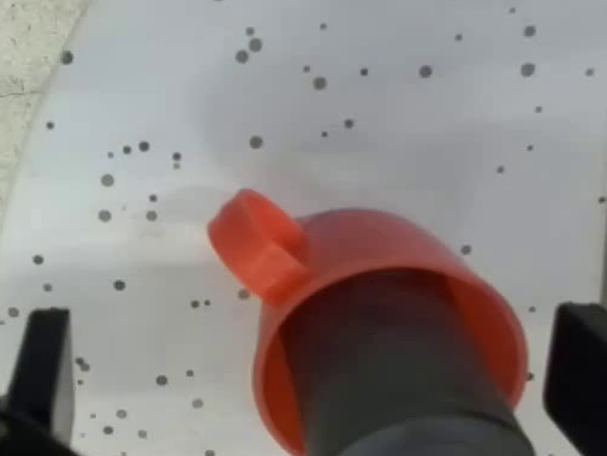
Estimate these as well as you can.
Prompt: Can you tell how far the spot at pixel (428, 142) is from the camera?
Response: 21.7 cm

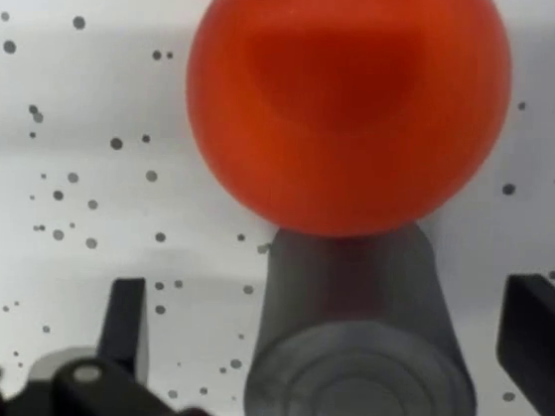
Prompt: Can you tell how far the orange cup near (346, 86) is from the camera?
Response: 16.6 cm

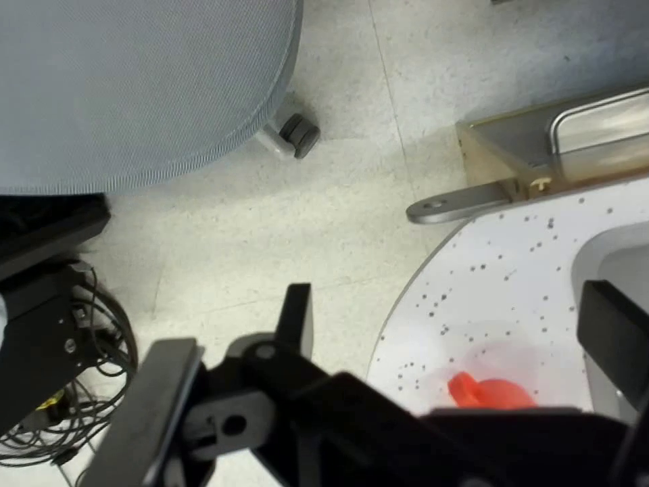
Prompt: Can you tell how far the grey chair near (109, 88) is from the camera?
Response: 43.6 cm

